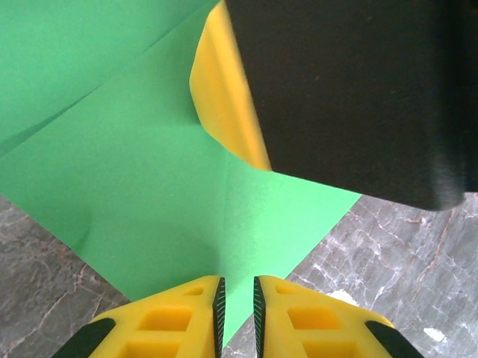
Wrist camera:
Find the offset of the green paper at (123, 175) from the fingertip point, expressed in the gripper frame. Roughly is fine. Say it as you would aloud.
Left three centimetres, up four centimetres, forward one centimetre
